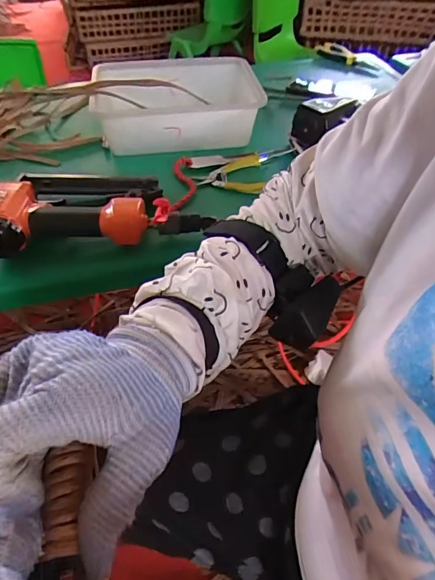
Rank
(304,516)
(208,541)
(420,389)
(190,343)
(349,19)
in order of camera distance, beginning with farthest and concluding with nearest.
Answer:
(349,19), (208,541), (304,516), (190,343), (420,389)

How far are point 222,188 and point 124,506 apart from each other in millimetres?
516

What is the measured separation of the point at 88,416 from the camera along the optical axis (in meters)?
0.172

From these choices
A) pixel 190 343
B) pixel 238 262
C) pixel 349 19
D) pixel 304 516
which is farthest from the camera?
pixel 349 19

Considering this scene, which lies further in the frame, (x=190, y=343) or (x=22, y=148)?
(x=22, y=148)

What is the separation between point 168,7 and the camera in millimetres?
1904

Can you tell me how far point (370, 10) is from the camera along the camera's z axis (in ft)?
5.312

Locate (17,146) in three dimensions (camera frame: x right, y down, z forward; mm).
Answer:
(-340, -243, 701)

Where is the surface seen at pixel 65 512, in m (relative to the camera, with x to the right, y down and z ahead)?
(-0.067, 0.098, 0.176)

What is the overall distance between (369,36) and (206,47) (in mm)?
627

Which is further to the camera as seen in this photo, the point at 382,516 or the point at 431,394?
the point at 382,516

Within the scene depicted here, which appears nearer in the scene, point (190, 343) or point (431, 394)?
point (431, 394)

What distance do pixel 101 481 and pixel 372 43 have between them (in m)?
1.933

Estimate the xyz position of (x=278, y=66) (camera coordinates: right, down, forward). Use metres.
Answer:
(0.126, -0.462, 0.889)

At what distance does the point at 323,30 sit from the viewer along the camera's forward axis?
1.686 metres

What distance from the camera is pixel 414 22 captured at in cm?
166.2

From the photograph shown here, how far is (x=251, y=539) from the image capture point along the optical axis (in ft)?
1.306

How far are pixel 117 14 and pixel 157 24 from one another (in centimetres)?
19.7

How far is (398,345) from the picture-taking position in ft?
0.702

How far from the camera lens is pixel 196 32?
158.6 centimetres

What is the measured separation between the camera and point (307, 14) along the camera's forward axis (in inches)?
66.70

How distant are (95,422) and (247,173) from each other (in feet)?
1.793

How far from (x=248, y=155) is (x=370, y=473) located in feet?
1.801
